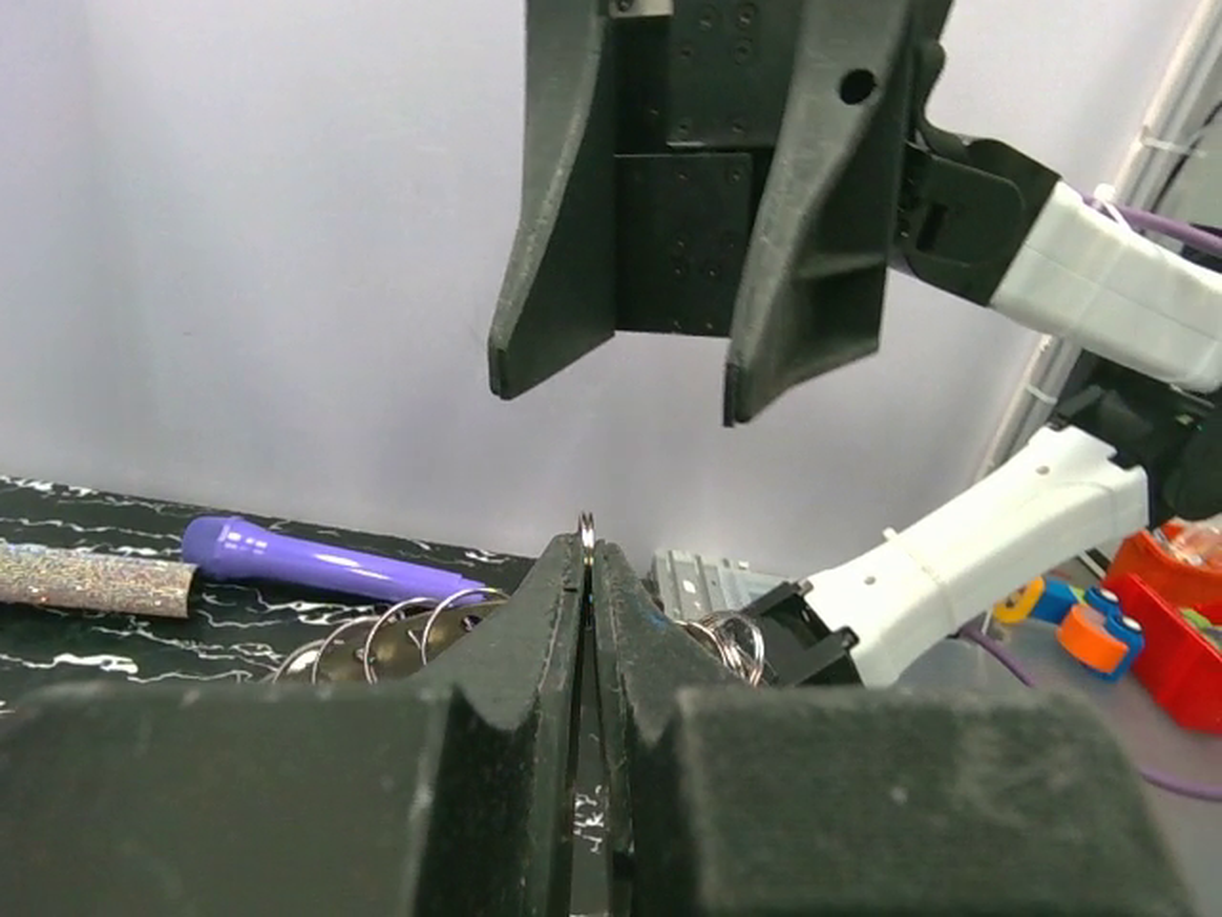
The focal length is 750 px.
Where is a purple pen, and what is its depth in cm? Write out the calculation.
Position in the image: (231, 549)
Edges: (184, 543), (468, 579)
Size in the image = √((468 − 184)² + (579 − 543)²) = 286 px
Physical size ≈ 21.6 cm
Distance from the camera = focal length × physical size ÷ size in the image = 750 × 21.6 ÷ 286 = 56.6 cm
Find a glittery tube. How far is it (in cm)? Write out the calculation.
Position in the image: (58, 577)
Edges: (93, 608), (98, 555)
Size in the image = √((98 − 93)² + (608 − 555)²) = 53 px
Physical size ≈ 3.7 cm
Distance from the camera = focal length × physical size ÷ size in the image = 750 × 3.7 ÷ 53 = 52.4 cm
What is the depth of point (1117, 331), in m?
0.36
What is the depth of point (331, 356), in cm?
63.6
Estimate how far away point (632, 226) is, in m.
0.21
